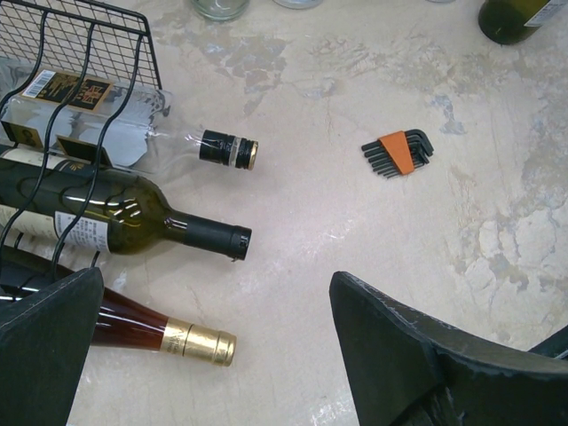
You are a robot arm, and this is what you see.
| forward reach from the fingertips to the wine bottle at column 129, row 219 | 13 cm |
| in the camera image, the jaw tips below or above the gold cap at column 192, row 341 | above |
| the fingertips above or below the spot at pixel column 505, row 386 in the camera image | above |
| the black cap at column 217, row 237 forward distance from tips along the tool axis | 13 cm |
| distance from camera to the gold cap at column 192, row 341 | 32 cm |
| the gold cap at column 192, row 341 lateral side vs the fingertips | left |
